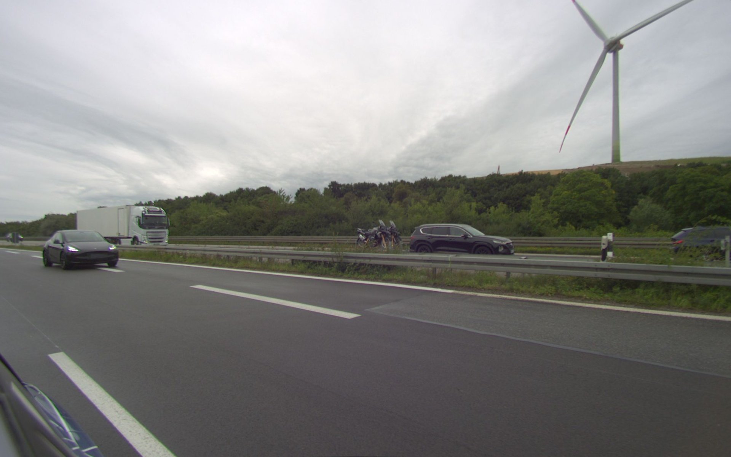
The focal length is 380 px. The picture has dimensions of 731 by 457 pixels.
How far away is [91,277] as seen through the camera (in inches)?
515

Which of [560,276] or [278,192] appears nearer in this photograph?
[560,276]

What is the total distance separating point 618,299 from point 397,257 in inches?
203

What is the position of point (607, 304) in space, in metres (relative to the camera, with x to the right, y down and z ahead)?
(4.54, 1.38, 6.95)

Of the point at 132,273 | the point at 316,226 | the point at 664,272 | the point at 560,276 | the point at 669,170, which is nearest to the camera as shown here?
the point at 664,272

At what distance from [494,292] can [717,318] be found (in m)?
3.65

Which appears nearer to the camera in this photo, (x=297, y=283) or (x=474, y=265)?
(x=474, y=265)

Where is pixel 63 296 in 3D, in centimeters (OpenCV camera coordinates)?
(-713, 162, 914)

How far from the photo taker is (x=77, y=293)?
9.63m

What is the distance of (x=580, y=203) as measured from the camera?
5588 cm

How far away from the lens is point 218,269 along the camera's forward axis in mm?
15310

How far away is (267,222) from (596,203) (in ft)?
151

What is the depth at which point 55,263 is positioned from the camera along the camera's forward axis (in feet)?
55.5

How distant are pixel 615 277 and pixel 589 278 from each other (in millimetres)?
672

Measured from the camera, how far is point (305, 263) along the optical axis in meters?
13.3

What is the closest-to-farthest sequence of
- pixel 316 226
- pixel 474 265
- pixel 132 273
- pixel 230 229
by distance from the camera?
1. pixel 474 265
2. pixel 132 273
3. pixel 316 226
4. pixel 230 229

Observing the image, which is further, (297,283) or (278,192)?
(278,192)

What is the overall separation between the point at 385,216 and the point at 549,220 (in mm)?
15858

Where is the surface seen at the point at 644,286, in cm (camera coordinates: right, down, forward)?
(570, 116, 759)

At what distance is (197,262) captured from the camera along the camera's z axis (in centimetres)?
1724

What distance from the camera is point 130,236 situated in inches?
1411

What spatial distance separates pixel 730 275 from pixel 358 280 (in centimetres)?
786

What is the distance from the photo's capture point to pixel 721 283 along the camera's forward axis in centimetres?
656
